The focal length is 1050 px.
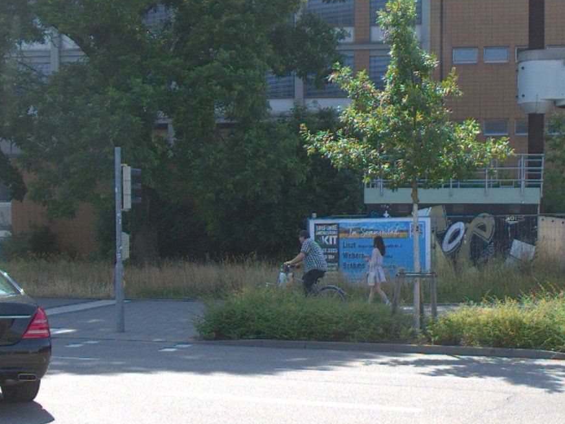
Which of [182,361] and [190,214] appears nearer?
[182,361]

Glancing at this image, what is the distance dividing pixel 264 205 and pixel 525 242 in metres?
11.5

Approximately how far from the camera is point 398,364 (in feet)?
50.0

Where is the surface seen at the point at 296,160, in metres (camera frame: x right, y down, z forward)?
(0.41, -1.45, 30.95)

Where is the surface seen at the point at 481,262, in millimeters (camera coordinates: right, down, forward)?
(5195, 1262, 27062)

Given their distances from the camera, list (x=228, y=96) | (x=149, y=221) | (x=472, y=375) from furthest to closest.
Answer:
(x=149, y=221) → (x=228, y=96) → (x=472, y=375)

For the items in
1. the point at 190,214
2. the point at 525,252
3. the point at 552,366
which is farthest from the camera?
the point at 190,214

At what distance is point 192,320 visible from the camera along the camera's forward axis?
72.9ft

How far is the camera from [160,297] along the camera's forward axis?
2727cm

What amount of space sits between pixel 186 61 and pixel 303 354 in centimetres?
1672

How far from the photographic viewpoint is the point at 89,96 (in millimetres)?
29551

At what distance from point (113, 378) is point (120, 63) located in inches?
743

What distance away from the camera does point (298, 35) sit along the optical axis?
36.1 m

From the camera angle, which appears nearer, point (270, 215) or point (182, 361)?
point (182, 361)

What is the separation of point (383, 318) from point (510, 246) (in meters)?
10.9

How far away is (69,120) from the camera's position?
29074 millimetres

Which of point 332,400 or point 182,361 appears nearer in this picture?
point 332,400

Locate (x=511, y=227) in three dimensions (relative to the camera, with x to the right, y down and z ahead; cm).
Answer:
(612, 40, 2774)

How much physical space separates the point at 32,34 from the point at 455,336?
1706 cm

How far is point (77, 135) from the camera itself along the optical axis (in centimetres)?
2900

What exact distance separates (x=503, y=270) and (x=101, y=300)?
1041 centimetres

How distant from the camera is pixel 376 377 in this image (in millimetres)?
13557

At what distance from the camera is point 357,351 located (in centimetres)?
1714
